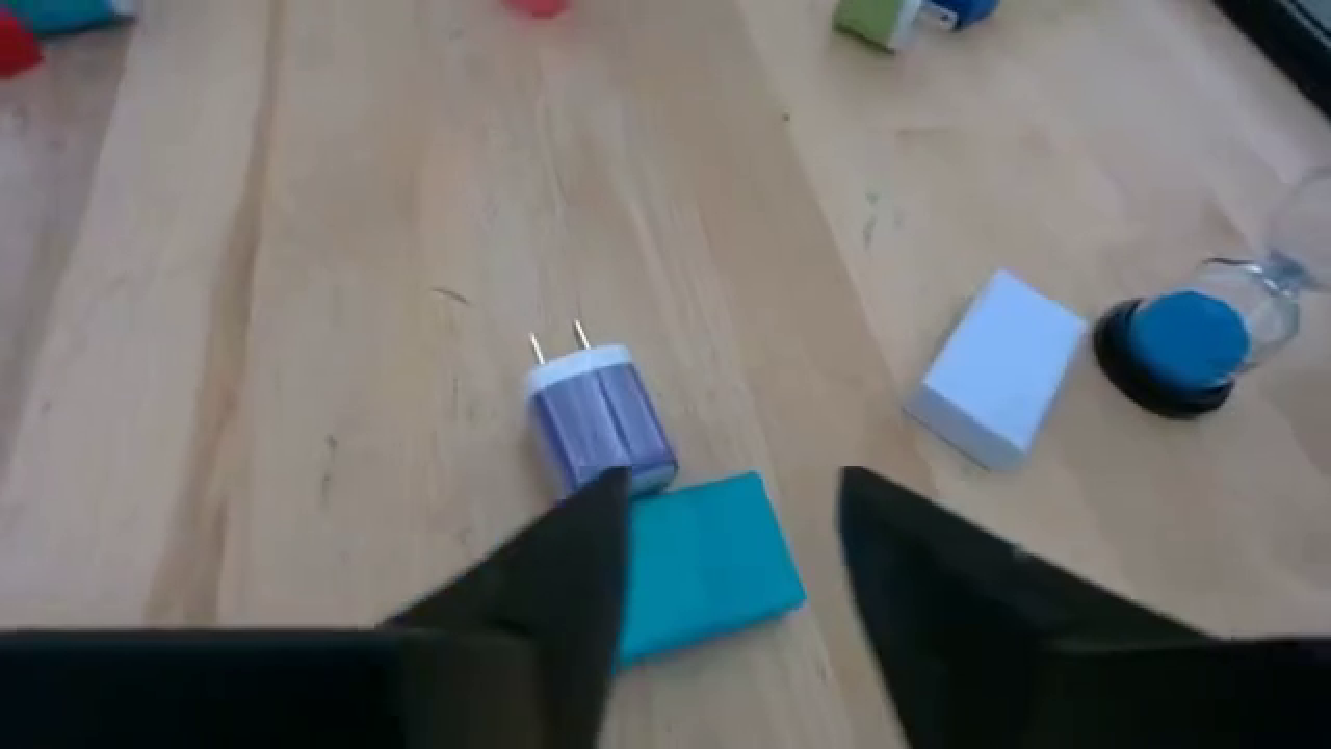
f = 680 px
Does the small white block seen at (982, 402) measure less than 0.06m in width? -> yes
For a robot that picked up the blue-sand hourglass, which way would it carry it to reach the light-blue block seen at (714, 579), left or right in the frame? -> left
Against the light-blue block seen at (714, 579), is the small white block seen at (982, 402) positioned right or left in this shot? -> right
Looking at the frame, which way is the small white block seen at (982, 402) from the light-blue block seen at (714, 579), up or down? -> up
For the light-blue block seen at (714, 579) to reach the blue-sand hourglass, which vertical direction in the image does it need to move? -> up
